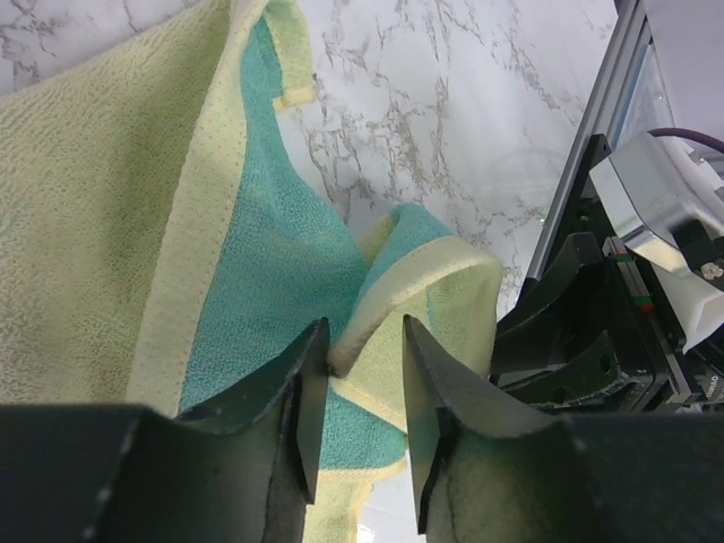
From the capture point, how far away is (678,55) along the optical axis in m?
0.535

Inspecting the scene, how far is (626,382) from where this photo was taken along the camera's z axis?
16.9 centimetres

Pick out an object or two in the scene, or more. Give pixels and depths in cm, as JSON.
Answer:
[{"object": "towel", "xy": [402, 283], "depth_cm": 14.5}]

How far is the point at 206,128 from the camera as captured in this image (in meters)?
0.126

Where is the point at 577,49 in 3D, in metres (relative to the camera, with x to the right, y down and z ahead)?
(0.187, -0.201, 0.393)

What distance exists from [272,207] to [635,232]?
12.0cm

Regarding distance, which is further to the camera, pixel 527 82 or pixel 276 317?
pixel 527 82

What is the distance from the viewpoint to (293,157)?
7.85 inches

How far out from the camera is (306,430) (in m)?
0.092

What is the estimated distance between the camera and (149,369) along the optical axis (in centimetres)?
13.9

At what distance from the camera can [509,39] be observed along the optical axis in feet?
1.038

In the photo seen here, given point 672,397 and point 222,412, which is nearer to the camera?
point 222,412

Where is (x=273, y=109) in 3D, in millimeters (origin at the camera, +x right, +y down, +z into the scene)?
(-37, -64, 172)

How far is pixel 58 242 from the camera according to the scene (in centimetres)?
13.7

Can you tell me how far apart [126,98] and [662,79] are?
642 mm

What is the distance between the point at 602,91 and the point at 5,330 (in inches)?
19.64

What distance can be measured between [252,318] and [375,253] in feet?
0.177
